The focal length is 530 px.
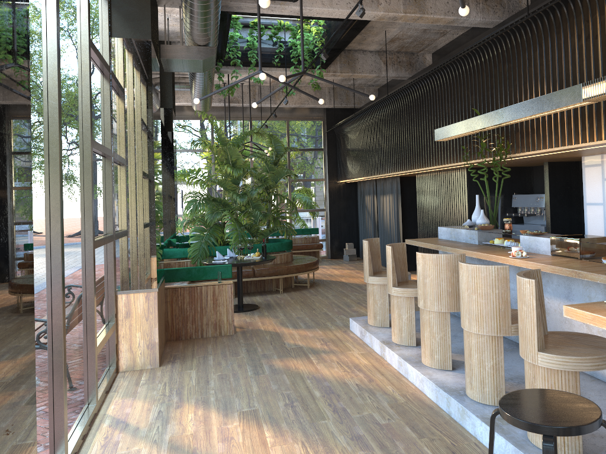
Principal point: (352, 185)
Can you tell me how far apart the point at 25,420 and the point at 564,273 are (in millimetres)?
3421

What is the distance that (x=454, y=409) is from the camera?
3.76 m

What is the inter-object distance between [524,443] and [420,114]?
626 centimetres

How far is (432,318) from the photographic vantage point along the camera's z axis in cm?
444

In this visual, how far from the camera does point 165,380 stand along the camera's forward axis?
4792 mm

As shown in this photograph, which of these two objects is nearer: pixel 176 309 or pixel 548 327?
pixel 548 327

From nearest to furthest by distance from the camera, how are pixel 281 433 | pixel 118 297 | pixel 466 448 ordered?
1. pixel 466 448
2. pixel 281 433
3. pixel 118 297

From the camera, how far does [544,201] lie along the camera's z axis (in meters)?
7.56

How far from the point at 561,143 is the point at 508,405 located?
3.65 m

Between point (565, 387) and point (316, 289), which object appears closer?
point (565, 387)

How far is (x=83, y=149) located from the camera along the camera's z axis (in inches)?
163

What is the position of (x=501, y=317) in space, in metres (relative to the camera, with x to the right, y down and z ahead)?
(1.01, 0.90, 3.57)

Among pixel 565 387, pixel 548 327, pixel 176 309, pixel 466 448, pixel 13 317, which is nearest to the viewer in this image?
pixel 13 317

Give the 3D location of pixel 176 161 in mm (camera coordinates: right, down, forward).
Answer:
(-3301, -436, 9793)

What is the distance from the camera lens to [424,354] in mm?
4533

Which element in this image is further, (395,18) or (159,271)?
(395,18)

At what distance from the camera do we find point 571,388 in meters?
2.87

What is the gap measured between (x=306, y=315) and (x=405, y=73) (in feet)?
17.5

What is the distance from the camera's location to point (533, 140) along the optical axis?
5.81 meters

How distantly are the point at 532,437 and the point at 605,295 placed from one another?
141cm

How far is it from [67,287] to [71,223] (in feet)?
1.47

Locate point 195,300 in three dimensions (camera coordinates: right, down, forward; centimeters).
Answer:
(-188, 138, 627)

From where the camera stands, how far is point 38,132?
3.00 metres
